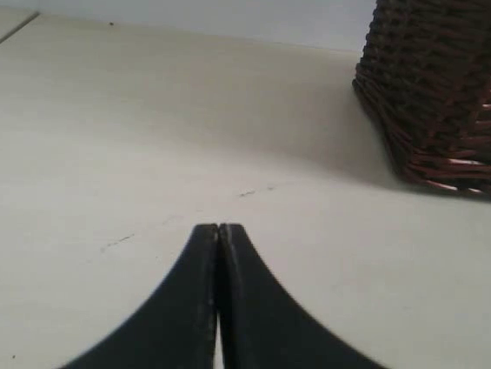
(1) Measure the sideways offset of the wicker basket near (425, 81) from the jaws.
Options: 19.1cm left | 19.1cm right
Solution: 19.1cm right
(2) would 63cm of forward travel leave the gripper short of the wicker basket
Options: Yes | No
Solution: No
